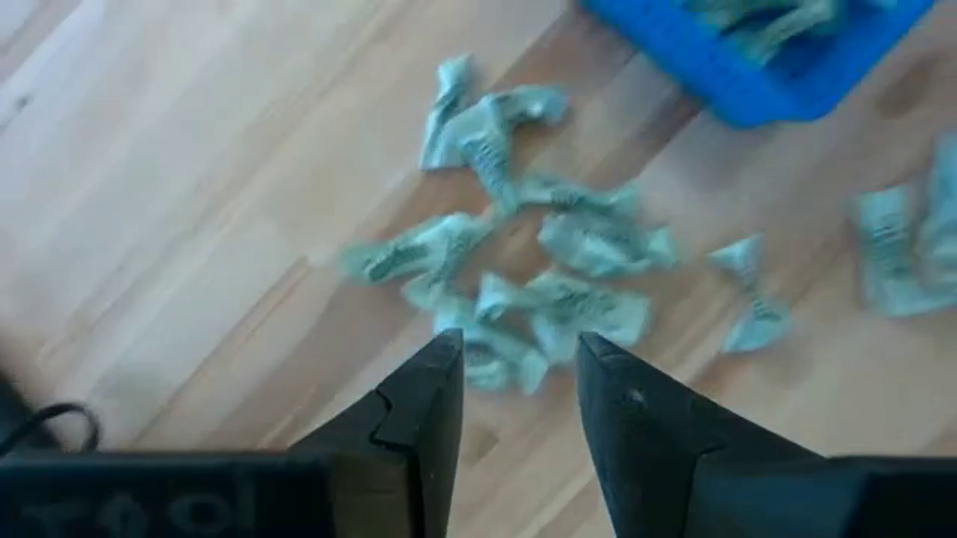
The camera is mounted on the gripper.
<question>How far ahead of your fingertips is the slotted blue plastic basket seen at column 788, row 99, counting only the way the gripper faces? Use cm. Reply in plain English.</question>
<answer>To be level with the slotted blue plastic basket seen at column 788, row 99, the gripper must still advance 11.1 cm.</answer>
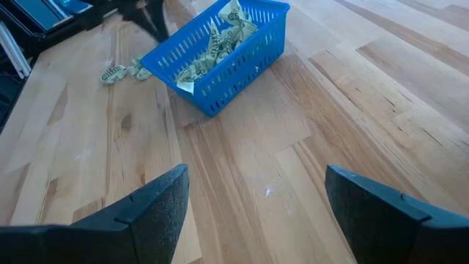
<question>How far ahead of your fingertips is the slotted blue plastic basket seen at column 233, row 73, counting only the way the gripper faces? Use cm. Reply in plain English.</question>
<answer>To be level with the slotted blue plastic basket seen at column 233, row 73, the gripper must still advance 17.1 cm.</answer>
